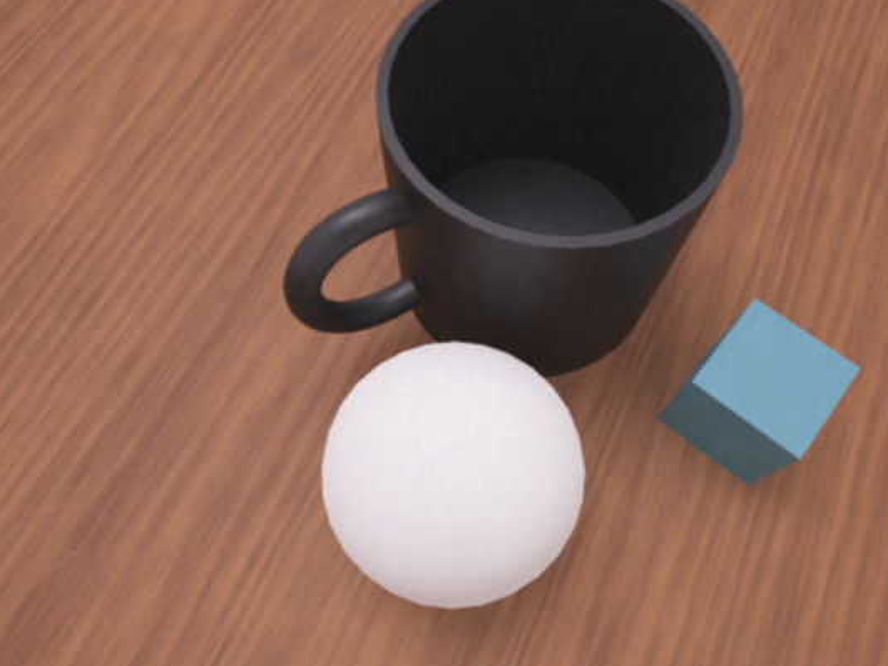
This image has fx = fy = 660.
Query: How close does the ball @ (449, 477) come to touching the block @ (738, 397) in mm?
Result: 37
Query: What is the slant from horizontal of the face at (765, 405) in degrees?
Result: 0
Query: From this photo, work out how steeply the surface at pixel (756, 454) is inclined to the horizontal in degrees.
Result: 90
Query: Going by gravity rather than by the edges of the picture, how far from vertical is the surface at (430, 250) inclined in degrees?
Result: 0
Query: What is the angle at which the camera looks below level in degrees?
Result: 65
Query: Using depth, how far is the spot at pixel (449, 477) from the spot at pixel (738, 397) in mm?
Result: 90
